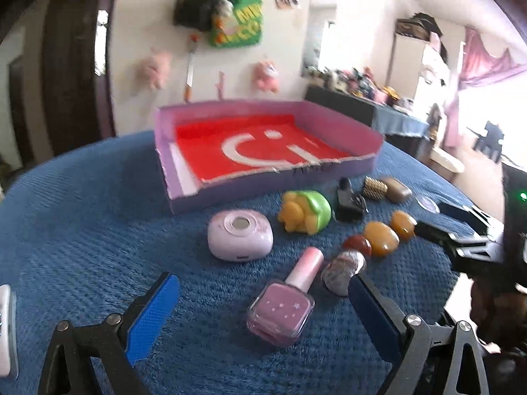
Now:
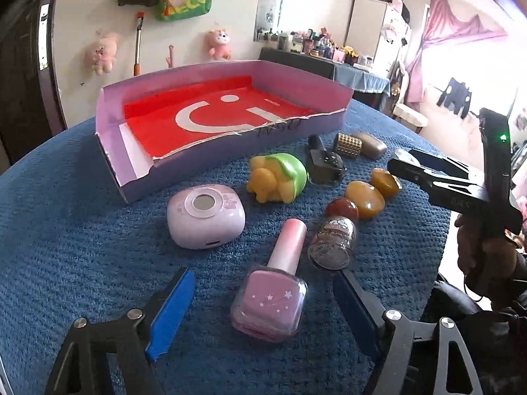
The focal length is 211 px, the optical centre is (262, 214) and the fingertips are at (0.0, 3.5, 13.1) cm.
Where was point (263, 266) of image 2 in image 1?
[280, 281]
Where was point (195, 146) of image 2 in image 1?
[239, 176]
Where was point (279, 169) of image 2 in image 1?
[306, 205]
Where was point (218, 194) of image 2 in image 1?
[253, 218]
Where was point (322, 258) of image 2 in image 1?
[331, 283]
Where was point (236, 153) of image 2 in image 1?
[273, 187]
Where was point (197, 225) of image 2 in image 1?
[231, 241]
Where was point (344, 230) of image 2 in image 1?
[353, 261]
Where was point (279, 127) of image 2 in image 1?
[313, 168]
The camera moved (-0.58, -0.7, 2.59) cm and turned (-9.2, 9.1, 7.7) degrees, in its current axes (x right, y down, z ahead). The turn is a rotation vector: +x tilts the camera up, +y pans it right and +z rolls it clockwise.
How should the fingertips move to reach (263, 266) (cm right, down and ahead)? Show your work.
In image 1: (280, 281)
Lens distortion: small
Without the rotation = (280, 281) rotated by (9.2, -9.1, -7.7) degrees = (253, 244)
Disparity in y = 244 - 266 = -22 px
Pixels from centre = 244 - 214 = 30 px
Depth = (focal length * move down - pixels from centre * move ahead) / disparity = (211 * (-0.7) - 30 * 2.59) / (-22) = (-147.7 - 77.7) / (-22) = -225.4 / (-22) = 10.2 cm
Right of the camera = (x - centre x) * depth / focal length = (263 - 262) * 10.2 / 211 = 0.0 cm
Down from the camera = (y - centre y) * depth / focal length = (266 - 214) * 10.2 / 211 = 2.5 cm
From the fingertips = (right, down, depth) - fingertips = (0.0, 2.5, 10.2) - (0.0, 3.5, 13.1) = (0.0, -1.0, -2.9) cm
Between the fingers? maybe
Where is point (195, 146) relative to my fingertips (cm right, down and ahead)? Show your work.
In image 1: (239, 176)
Lens distortion: small
Without the rotation = (239, 176) rotated by (9.2, -9.1, -7.7) degrees = (195, 144)
Disparity in y = 144 - 146 = -2 px, too small to triangulate
Depth by eye ≈ 14.3 cm
Right of the camera ≈ -4.9 cm
Down from the camera ≈ -5.0 cm
From the fingertips = (right, down, depth) - fingertips = (-4.9, -5.0, 14.3) - (0.0, 3.5, 13.1) = (-4.9, -8.5, 1.2) cm
Between the fingers? no
